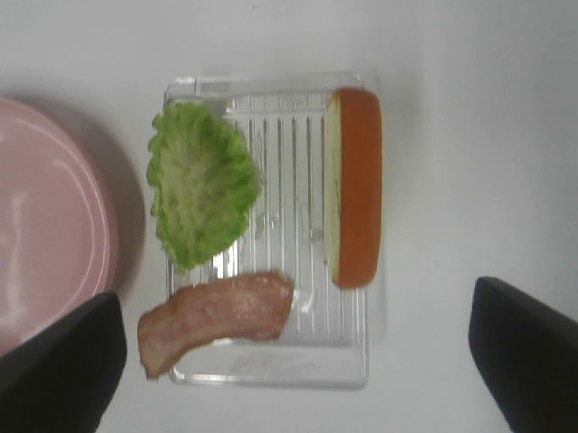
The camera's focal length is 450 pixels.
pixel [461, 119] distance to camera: 0.337 m
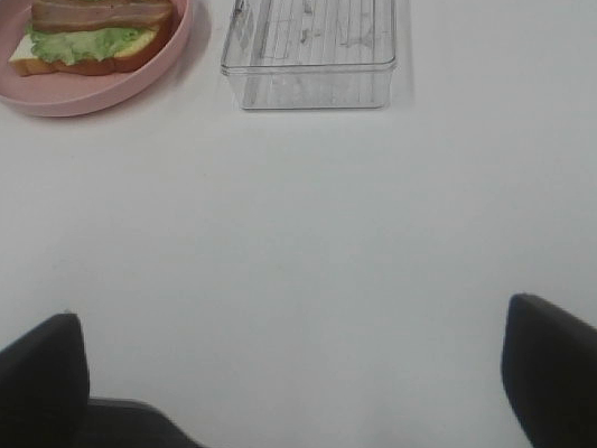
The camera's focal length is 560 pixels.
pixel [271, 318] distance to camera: 0.360 m
